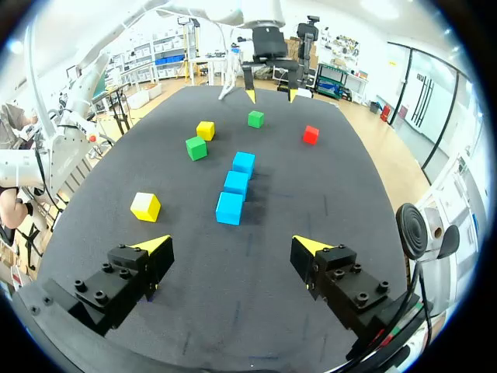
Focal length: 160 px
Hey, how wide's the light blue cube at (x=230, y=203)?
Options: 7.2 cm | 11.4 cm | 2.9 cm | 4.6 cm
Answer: 2.9 cm
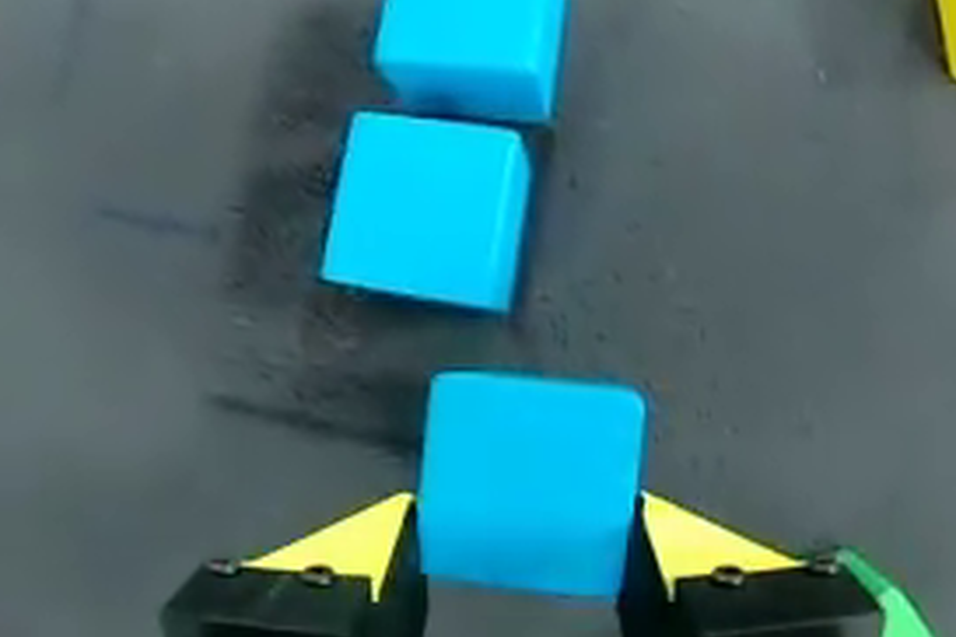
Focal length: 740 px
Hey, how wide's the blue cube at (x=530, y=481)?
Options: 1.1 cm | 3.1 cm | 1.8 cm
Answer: 3.1 cm
